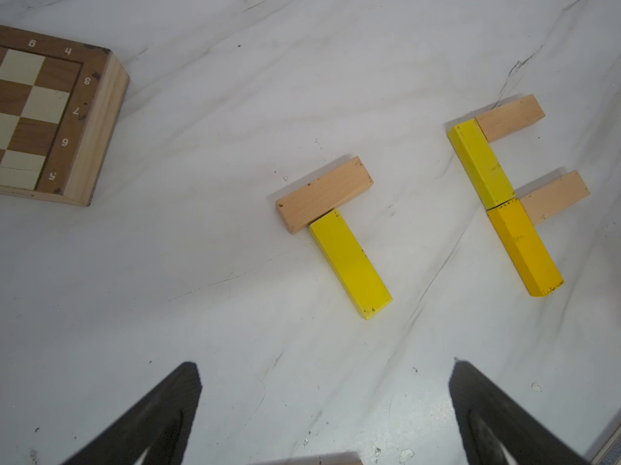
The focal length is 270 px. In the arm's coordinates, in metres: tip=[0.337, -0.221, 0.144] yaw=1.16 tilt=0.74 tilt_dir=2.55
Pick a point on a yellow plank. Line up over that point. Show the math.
Yellow plank: pixel (350, 265)
Where the gripper would land: (301, 336)
Offset right in the picture ≈ 0.040 m
Offset up in the picture ≈ 0.054 m
Picture right, in the arm's axes = (cos(yaw), sin(yaw)) = (cos(1.16), sin(1.16)) = (0.399, 0.917)
Picture up, in the arm's axes = (-sin(yaw), cos(yaw)) = (-0.917, 0.399)
Move = offset right * picture right + offset up * picture up = 0.040 * (0.399, 0.917) + 0.054 * (-0.917, 0.399) = (-0.034, 0.058) m
Goal = tip + move = (0.337, -0.221) + (-0.034, 0.058) = (0.303, -0.163) m
Length of the move = sqrt((-0.034)^2 + 0.058^2) = 0.067 m
Lined up before the move (within 0.02 m)? 0.067 >= 0.02, so no
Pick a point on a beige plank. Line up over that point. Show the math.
Beige plank: pixel (323, 195)
Where the gripper would land: (301, 336)
Offset right in the picture ≈ 0.017 m
Offset up in the picture ≈ 0.112 m
Picture right, in the arm's axes = (cos(yaw), sin(yaw)) = (cos(1.16), sin(1.16)) = (0.399, 0.917)
Picture up, in the arm's axes = (-sin(yaw), cos(yaw)) = (-0.917, 0.399)
Move = offset right * picture right + offset up * picture up = 0.017 * (0.399, 0.917) + 0.112 * (-0.917, 0.399) = (-0.096, 0.060) m
Goal = tip + move = (0.337, -0.221) + (-0.096, 0.060) = (0.241, -0.161) m
Length of the move = sqrt((-0.096)^2 + 0.060^2) = 0.113 m
Lined up before the move (within 0.02 m)? 0.113 >= 0.02, so no
